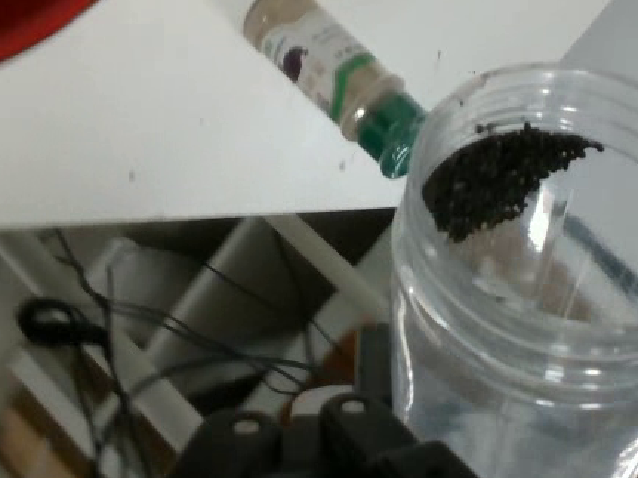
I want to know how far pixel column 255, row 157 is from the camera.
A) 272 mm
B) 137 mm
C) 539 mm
C
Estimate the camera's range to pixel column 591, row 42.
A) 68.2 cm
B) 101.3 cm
B
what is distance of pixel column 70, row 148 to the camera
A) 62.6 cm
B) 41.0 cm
B
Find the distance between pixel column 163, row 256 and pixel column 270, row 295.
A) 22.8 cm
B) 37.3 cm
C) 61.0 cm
A
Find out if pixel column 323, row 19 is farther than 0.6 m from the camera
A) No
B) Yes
A
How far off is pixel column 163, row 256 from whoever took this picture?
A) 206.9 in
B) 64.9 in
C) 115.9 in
B
